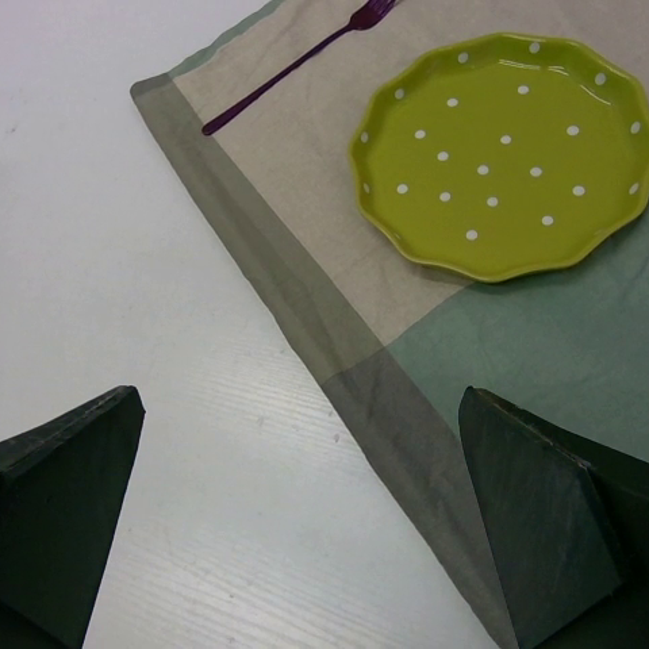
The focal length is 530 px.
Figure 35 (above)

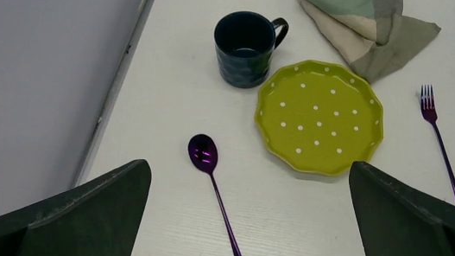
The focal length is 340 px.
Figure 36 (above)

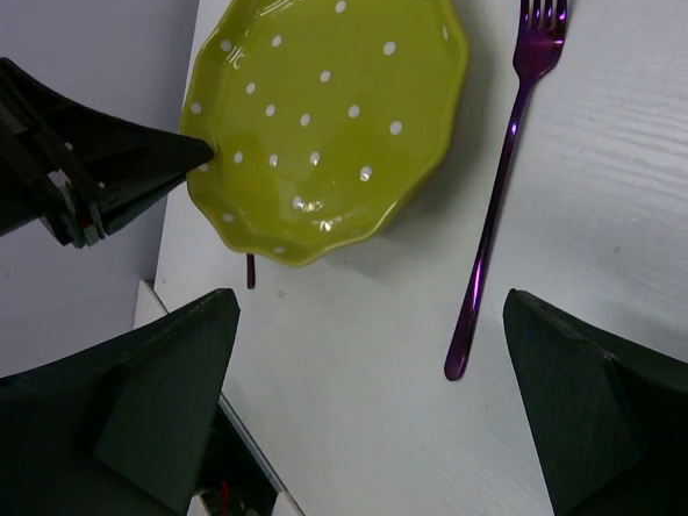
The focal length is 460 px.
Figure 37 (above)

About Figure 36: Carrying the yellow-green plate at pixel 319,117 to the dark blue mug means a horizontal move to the left in the frame.
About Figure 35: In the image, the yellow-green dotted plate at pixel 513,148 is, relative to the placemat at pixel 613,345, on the left.
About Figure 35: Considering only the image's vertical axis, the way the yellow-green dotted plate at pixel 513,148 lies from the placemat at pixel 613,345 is up.
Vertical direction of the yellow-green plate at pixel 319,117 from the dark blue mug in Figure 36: down
